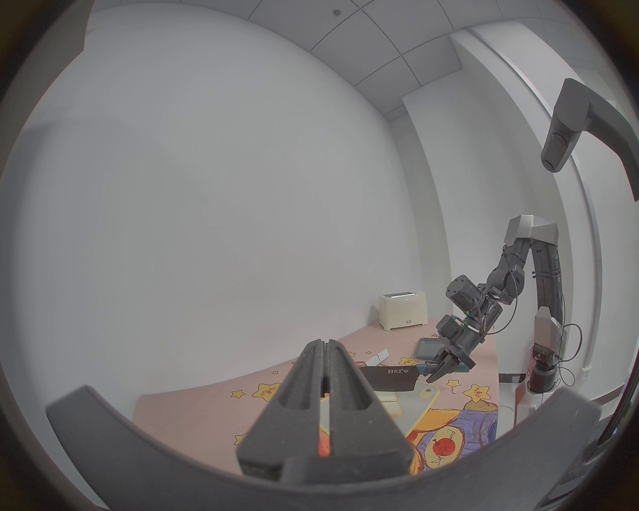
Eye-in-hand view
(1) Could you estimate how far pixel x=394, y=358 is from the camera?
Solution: Close to 49.2 cm.
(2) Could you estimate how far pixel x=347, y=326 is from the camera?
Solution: Close to 77.2 cm.
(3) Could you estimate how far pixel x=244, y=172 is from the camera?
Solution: Close to 54.3 cm.
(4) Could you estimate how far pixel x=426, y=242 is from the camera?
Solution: Close to 161.0 cm.
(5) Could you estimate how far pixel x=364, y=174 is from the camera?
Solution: Close to 109.6 cm.
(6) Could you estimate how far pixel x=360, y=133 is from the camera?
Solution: Close to 120.8 cm.
